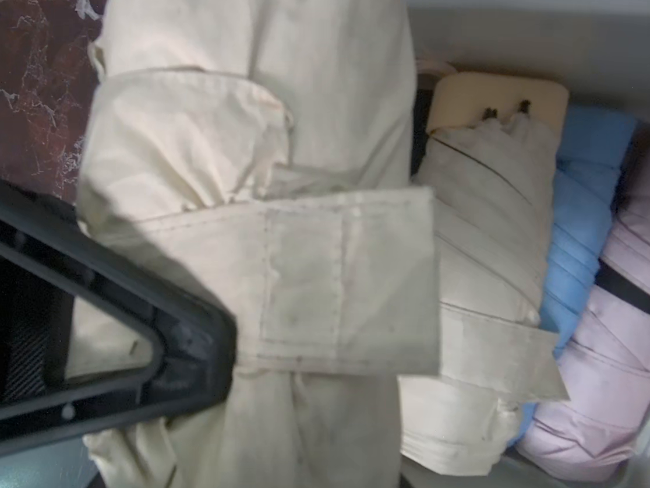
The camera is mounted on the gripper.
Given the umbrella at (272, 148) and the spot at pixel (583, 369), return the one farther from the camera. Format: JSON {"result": "spot at pixel (583, 369)"}
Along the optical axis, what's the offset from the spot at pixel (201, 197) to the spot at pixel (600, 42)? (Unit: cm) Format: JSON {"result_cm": 8.2}
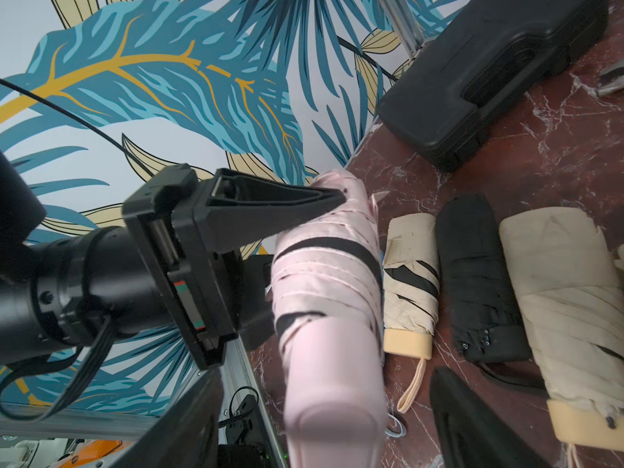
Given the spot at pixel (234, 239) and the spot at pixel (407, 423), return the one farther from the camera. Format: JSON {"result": "spot at pixel (407, 423)"}
